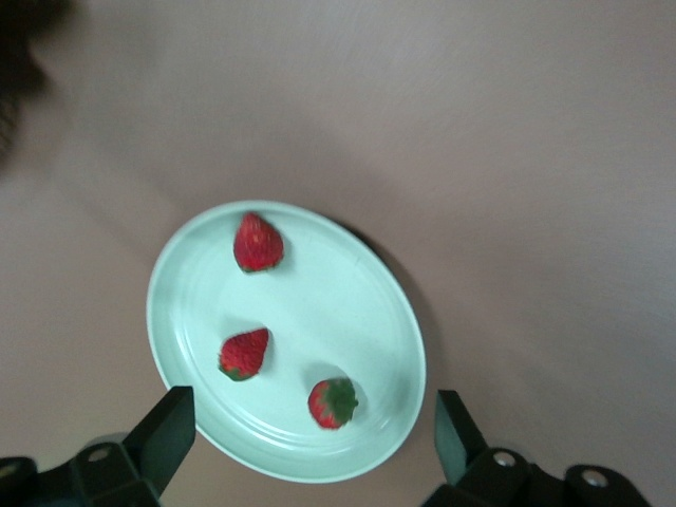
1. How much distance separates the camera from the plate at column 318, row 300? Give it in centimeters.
About 27.2 centimeters.
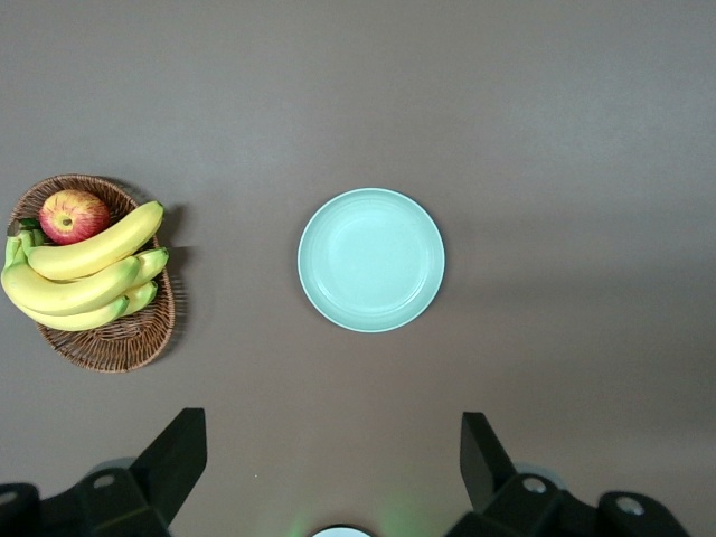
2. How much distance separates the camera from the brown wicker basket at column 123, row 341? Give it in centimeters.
About 62.9 centimeters.
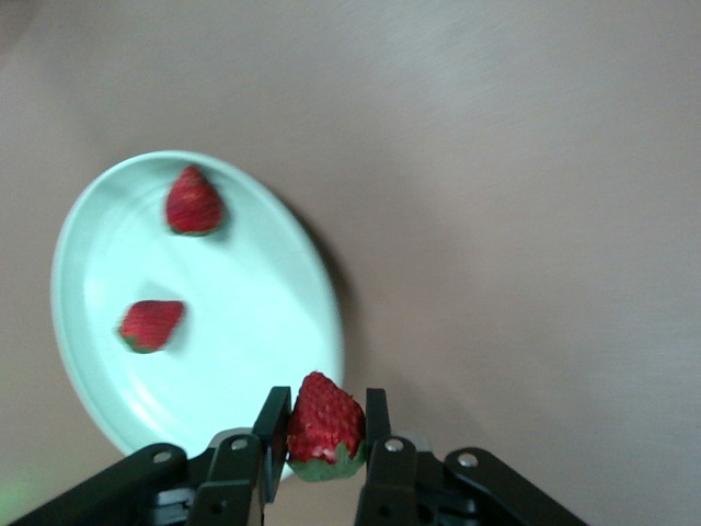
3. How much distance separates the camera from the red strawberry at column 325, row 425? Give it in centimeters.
About 14.1 centimeters.
